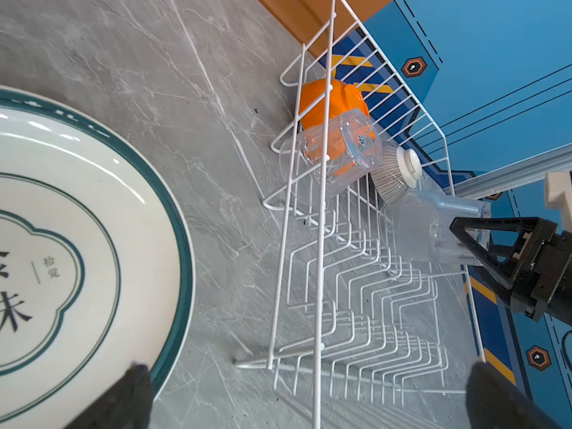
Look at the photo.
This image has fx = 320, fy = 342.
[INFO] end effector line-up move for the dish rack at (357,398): right: 5.7 cm, then down: 28.6 cm
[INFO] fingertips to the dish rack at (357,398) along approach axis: 18.3 cm
